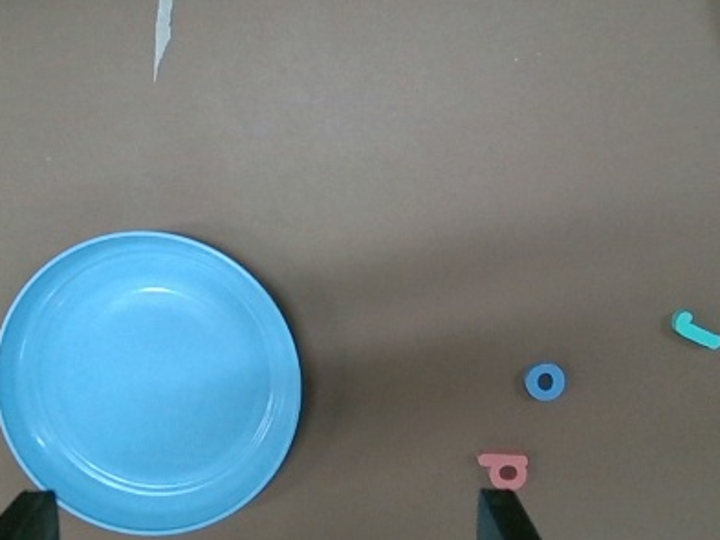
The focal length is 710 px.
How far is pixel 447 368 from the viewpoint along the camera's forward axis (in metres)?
0.47

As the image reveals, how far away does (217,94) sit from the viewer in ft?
1.46

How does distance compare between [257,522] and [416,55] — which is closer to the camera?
[416,55]

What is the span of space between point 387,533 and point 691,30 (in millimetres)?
379

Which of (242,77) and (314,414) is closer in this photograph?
(242,77)

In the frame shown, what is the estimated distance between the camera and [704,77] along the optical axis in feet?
1.48

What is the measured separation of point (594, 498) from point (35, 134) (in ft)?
1.44

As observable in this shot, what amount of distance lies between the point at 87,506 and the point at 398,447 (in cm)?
20.8

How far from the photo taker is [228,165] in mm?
451

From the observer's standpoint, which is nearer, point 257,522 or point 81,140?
point 81,140

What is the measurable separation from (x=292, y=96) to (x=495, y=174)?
0.14 metres

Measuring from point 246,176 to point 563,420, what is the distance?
26.1 centimetres

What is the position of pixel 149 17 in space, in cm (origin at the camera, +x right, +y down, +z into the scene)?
(-13.5, -16.1, 43.8)

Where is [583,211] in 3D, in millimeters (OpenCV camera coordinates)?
(142, -38, 460)

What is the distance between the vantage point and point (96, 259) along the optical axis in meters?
0.44

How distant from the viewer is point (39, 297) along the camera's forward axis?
1.458 ft

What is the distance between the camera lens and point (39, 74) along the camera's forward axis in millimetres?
441

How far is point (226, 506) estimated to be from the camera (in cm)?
46.2

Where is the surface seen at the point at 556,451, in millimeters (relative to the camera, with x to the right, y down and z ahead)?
(128, 119, 480)

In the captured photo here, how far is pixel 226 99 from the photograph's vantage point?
44.5 centimetres

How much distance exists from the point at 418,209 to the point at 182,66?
177mm
